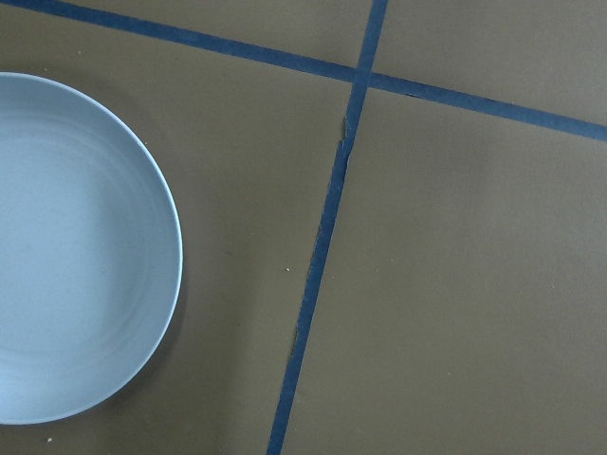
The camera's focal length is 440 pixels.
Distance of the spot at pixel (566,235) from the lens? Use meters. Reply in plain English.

I'd estimate 0.307 metres.

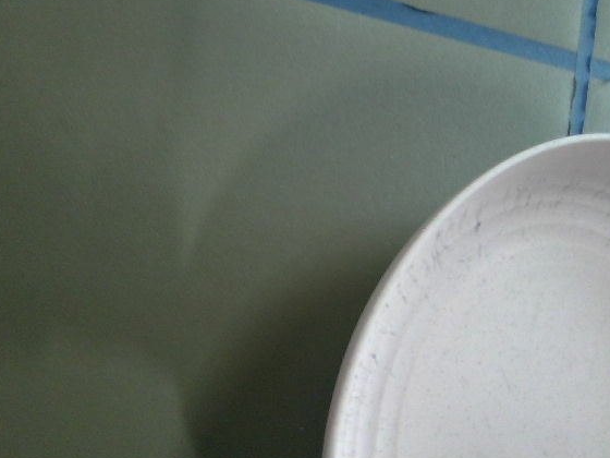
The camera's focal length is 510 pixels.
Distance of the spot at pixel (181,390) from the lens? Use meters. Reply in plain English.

I'd estimate 0.194 metres.

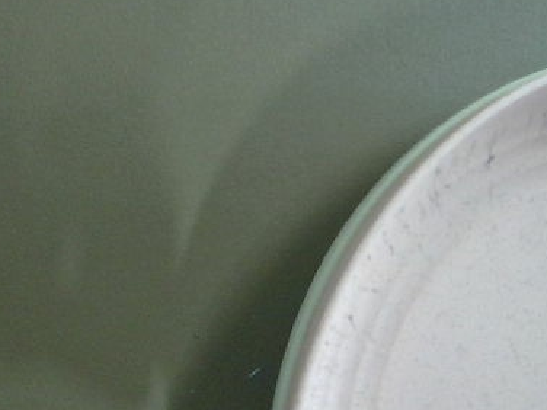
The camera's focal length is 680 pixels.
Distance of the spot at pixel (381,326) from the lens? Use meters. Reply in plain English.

I'd estimate 0.195 metres.

